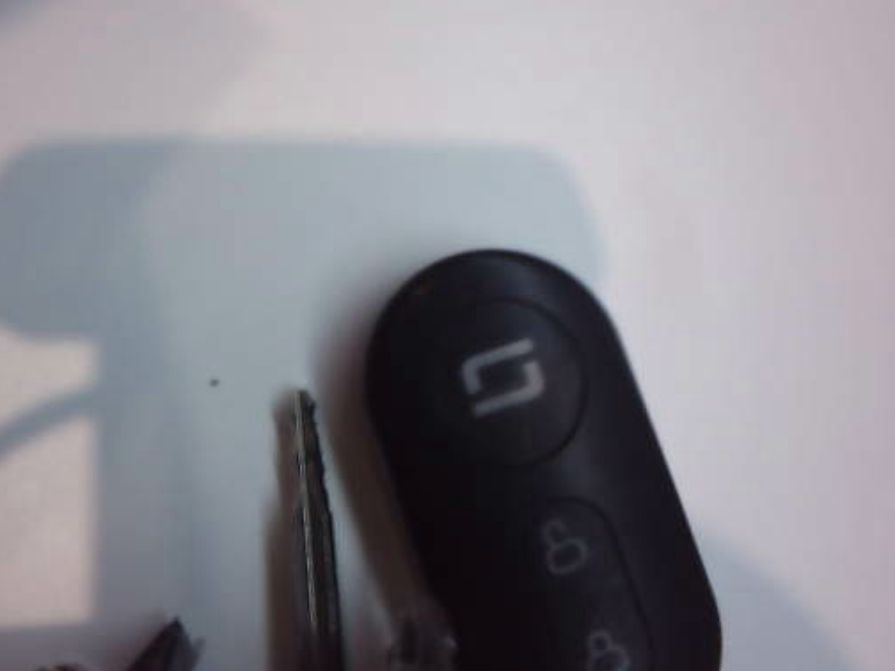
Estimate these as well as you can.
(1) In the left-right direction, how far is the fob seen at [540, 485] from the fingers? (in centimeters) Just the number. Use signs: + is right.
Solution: 2.8
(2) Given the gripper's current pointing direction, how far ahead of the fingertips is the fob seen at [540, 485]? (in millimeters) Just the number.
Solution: 8
